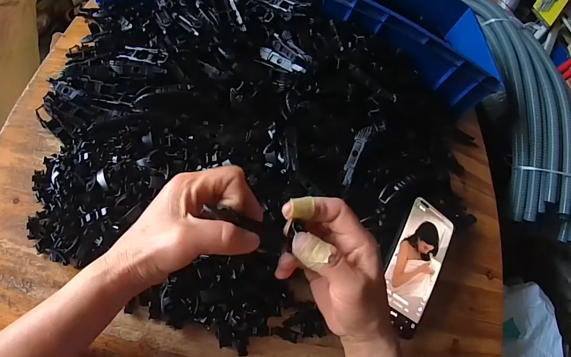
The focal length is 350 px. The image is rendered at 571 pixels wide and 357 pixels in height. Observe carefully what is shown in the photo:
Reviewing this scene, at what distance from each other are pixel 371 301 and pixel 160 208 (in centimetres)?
16.3

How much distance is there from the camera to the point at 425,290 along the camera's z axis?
0.382m

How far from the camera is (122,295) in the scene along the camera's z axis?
0.714ft

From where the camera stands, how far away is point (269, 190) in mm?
375

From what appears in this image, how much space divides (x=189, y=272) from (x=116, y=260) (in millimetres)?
99

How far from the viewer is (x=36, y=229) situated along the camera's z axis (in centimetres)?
27.8

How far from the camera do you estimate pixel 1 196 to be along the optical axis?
0.283 m

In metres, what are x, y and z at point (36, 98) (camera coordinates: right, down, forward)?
(-0.300, -0.110, 0.344)

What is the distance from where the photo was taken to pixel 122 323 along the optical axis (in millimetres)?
275

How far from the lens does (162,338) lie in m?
0.283

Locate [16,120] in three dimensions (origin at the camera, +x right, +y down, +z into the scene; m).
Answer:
(-0.316, -0.081, 0.324)

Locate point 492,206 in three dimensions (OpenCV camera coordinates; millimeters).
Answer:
(371, 36, 535)

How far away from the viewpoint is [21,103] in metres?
0.335

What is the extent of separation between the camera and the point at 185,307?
0.978 ft
